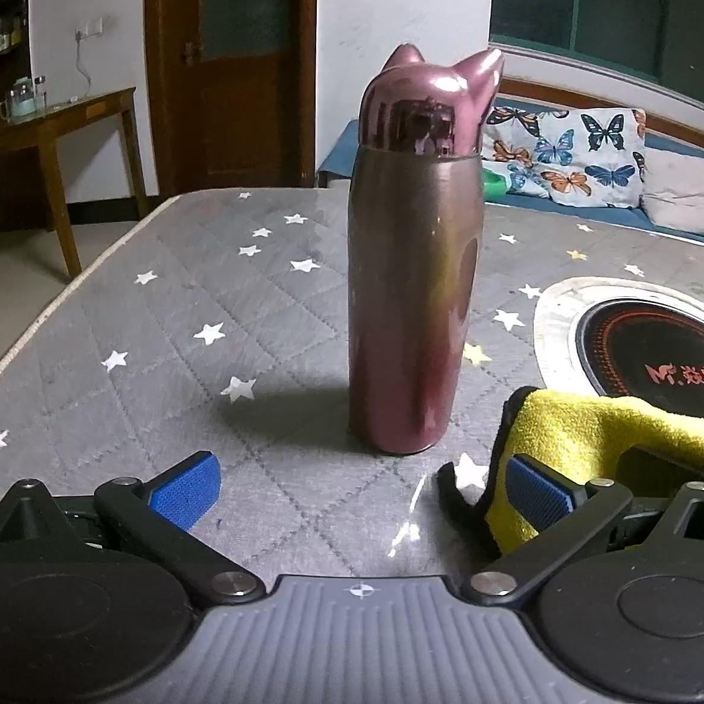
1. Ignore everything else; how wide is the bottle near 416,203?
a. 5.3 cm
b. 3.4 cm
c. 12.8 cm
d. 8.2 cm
a.
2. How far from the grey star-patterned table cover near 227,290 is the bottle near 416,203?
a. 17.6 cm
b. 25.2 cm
b.
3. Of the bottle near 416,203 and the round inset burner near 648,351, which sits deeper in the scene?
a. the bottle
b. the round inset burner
b.
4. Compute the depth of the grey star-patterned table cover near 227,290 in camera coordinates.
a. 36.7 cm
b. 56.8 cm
a.
